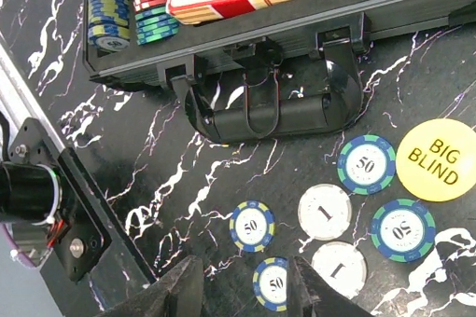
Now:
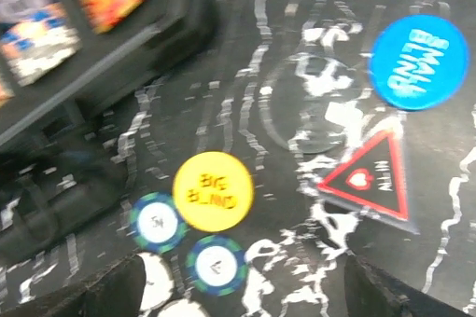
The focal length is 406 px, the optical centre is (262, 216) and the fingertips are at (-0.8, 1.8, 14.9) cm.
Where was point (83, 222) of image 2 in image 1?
[296, 133]
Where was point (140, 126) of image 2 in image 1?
[396, 69]
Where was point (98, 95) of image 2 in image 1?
[383, 22]
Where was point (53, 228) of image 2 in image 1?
[273, 127]
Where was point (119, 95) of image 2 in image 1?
[398, 32]
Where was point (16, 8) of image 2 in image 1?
out of view
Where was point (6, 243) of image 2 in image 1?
[226, 121]
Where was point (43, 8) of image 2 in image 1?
out of view
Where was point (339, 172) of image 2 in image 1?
out of view
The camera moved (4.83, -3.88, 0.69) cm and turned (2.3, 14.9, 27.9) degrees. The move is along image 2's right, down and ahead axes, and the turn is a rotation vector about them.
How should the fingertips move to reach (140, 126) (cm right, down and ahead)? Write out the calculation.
Same point in image 1: (396, 69)
Lens distortion: small
Corrected for the turn = (396, 69) rotated by (-2.3, -14.9, -27.9) degrees = (213, 71)
Shift in x = 213 - 140 = 73 px
Pixels from centre = 213 - 262 = -49 px
Depth = (focal length * move right - pixels from centre * move ahead) / shift = (406 * 4.83 - (-49) * 0.69) / 73 = (1960.98 - (-33.81)) / 73 = 1994.79 / 73 = 27.3 cm
Right of the camera = (x - centre x) * depth / focal length = (140 - 262) * 27.3 / 406 = -8.2 cm
Down from the camera = (y - centre y) * depth / focal length = (126 - 216) * 27.3 / 406 = -6.1 cm
From the fingertips = (right, down, depth) - fingertips = (-8.2, -6.1, 27.3) - (-0.8, 1.8, 14.9) = (-7.4, -7.9, 12.4) cm
Between the fingers? no
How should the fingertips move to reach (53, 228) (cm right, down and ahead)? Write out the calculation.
Same point in image 1: (273, 127)
Lens distortion: small
Corrected for the turn = (273, 127) rotated by (-2.3, -14.9, -27.9) degrees = (129, 171)
Shift in x = 129 - 53 = 76 px
Pixels from centre = 129 - 262 = -133 px
Depth = (focal length * move right - pixels from centre * move ahead) / shift = (406 * 4.83 - (-133) * 0.69) / 76 = (1960.98 - (-91.77)) / 76 = 2052.75 / 76 = 27.0 cm
Right of the camera = (x - centre x) * depth / focal length = (53 - 262) * 27.0 / 406 = -13.9 cm
Down from the camera = (y - centre y) * depth / focal length = (228 - 216) * 27.0 / 406 = 0.8 cm
From the fingertips = (right, down, depth) - fingertips = (-13.9, 0.8, 27.0) - (-0.8, 1.8, 14.9) = (-13.1, -1.0, 12.1) cm
Between the fingers? no
